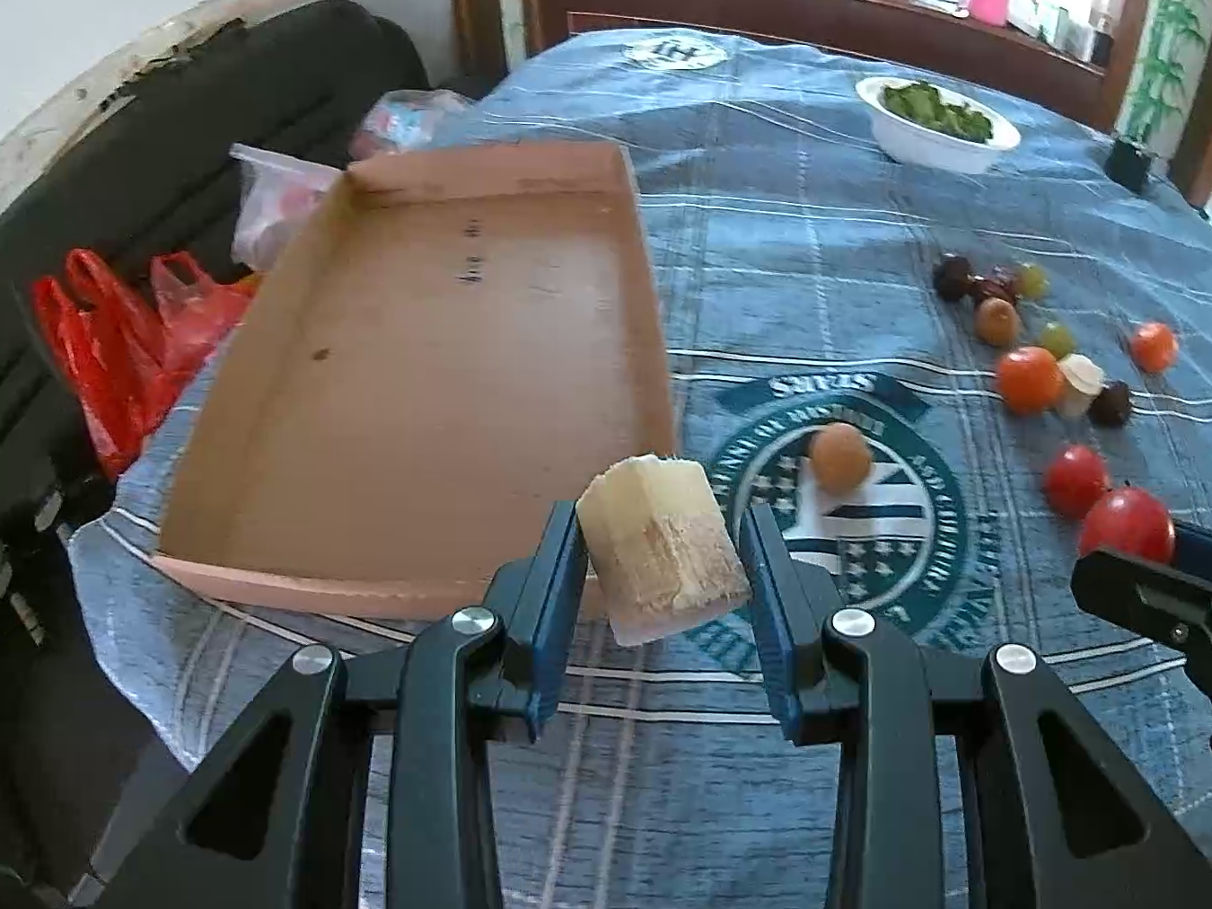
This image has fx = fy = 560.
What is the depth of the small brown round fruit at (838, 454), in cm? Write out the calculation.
Physical size ≈ 2.8 cm
Edge pixels: (829, 424), (851, 491)
Size in pixels = √((851 − 829)² + (491 − 424)²) = 71 px
Depth = focal length × physical size / size in pixels = 560 × 2.8 / 71 = 22.1 cm
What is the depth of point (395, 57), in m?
1.024
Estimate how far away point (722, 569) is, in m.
0.097
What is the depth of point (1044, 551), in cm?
19.0
